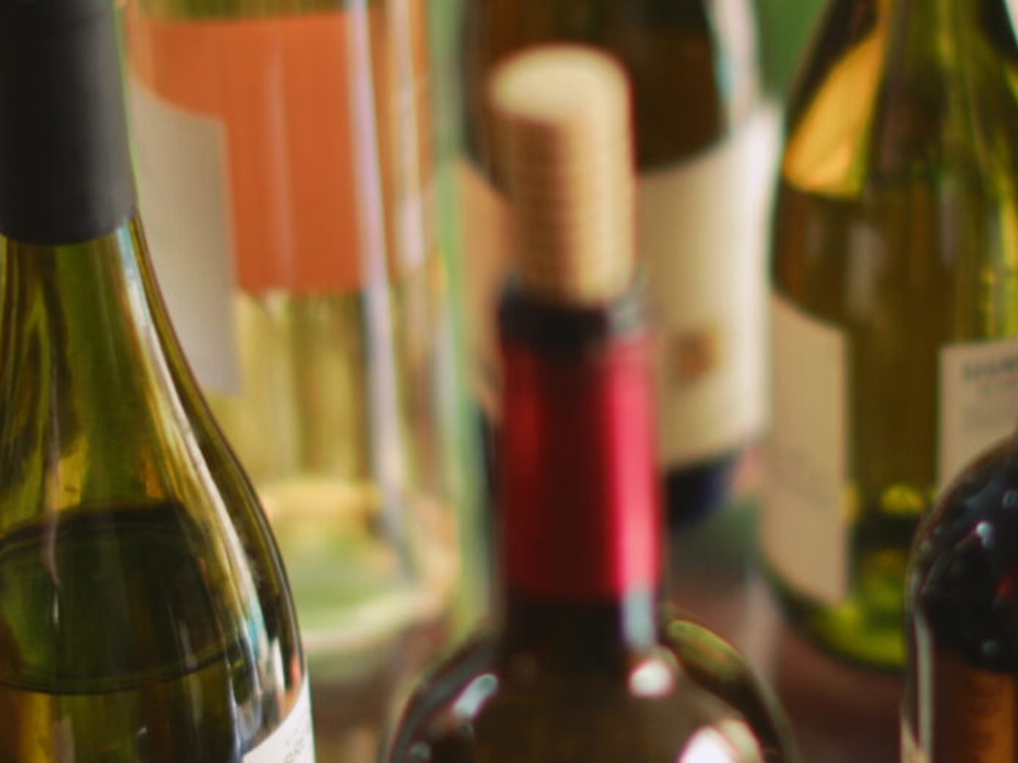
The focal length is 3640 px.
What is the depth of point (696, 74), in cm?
103.1
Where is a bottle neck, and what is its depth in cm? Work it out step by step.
Pixel: (578, 473)
Edges: (571, 310), (587, 644)
Apparent size = sqrt((587 - 571)**2 + (644 - 310)**2) = 334 px
Real size ~ 5.9 cm
Depth = focal length * real size / apparent size = 3640 * 5.9 / 334 = 64.3 cm
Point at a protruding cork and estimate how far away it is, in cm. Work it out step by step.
Pixel: (566, 170)
Edges: (552, 46), (581, 304)
Apparent size = sqrt((581 - 552)**2 + (304 - 46)**2) = 260 px
Real size ~ 4.4 cm
Depth = focal length * real size / apparent size = 3640 * 4.4 / 260 = 61.6 cm
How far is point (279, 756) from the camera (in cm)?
77.2
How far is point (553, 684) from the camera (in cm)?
68.6
